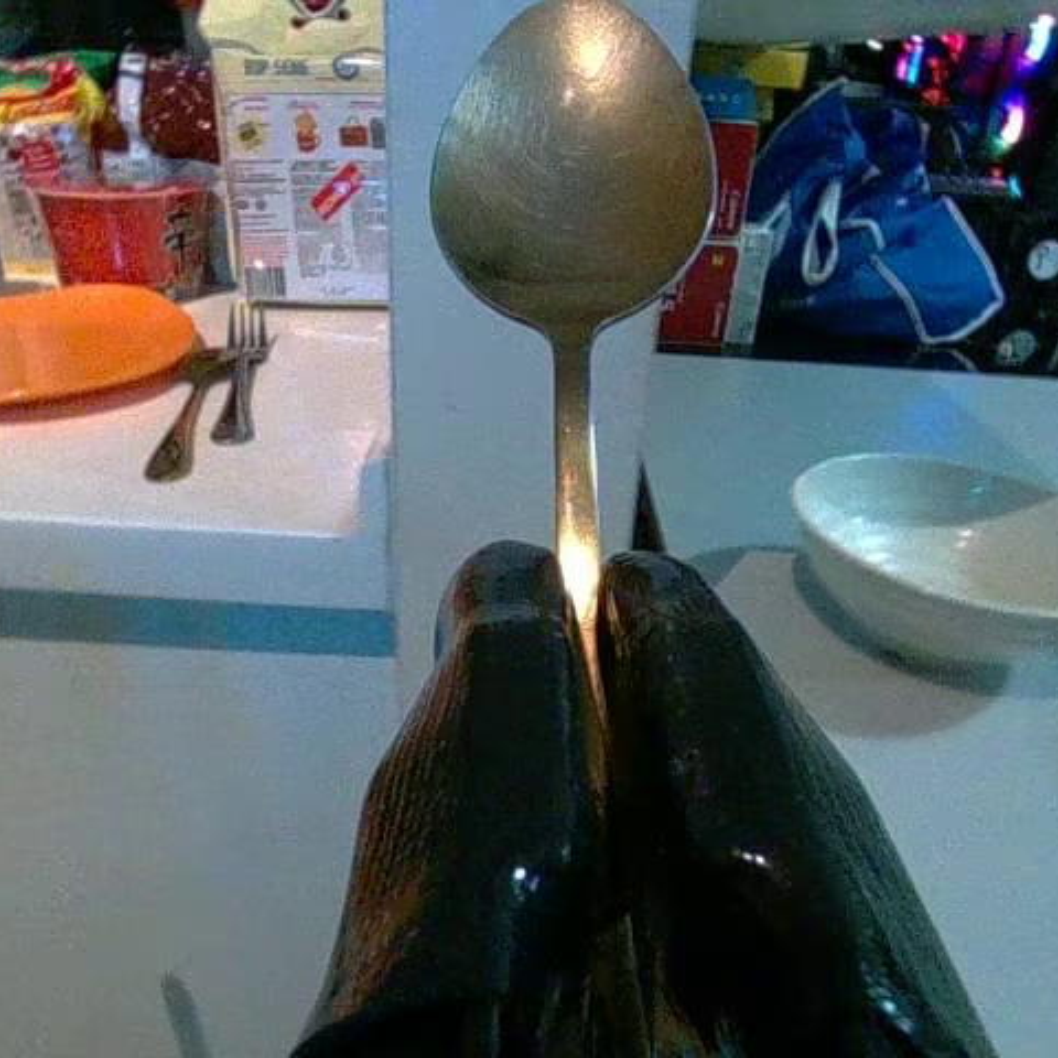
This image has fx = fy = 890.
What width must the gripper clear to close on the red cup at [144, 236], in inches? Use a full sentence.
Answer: Side to side, the width of the red cup at [144, 236] is about 2.5 inches.
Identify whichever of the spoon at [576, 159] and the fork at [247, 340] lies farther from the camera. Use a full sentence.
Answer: Of the spoon at [576, 159] and the fork at [247, 340], the more remote from the camera is the fork.
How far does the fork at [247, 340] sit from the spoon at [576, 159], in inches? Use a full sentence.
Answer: The spoon at [576, 159] and the fork at [247, 340] are 18.7 inches apart.
